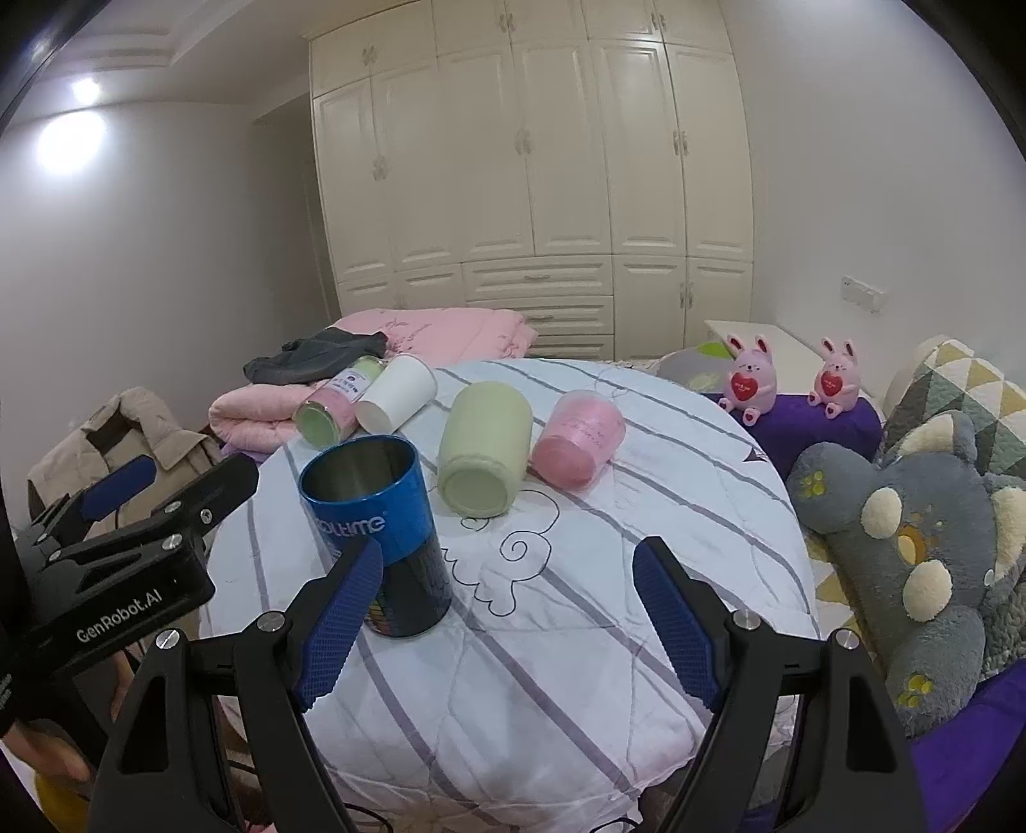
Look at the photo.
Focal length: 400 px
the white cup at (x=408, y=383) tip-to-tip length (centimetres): 10.2
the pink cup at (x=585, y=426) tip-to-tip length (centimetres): 8.7
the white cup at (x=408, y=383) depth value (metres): 0.437
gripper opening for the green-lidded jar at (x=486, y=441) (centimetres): 6.7
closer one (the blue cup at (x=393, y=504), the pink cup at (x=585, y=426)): blue cup
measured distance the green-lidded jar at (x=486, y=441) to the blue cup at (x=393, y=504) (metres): 0.129
